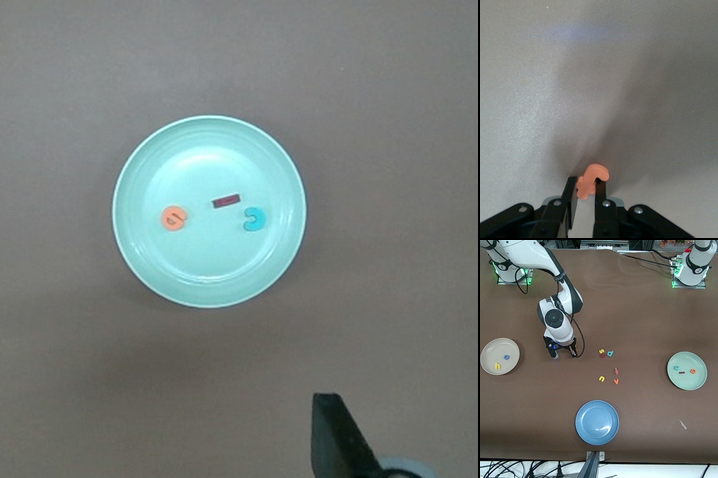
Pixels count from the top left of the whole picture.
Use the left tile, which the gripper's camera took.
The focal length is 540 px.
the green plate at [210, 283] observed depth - 57.4 centimetres
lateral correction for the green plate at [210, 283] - Right by 3.2 centimetres
